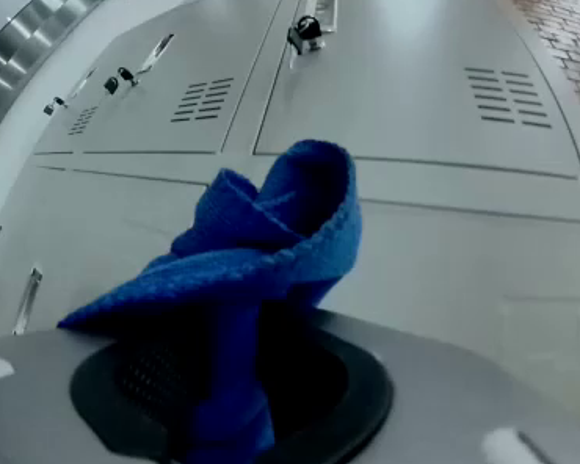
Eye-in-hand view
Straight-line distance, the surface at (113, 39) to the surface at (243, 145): 75.9 cm.
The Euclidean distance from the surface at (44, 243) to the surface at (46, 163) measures 21.2 cm.
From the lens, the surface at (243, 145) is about 18.8 cm away.
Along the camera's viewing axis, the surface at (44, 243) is 21.8 cm out.
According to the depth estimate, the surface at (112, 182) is 21.6 cm from the camera.
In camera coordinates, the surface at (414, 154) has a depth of 15.4 cm.
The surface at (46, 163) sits 29.1 cm from the camera.
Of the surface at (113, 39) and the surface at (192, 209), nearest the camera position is the surface at (192, 209).
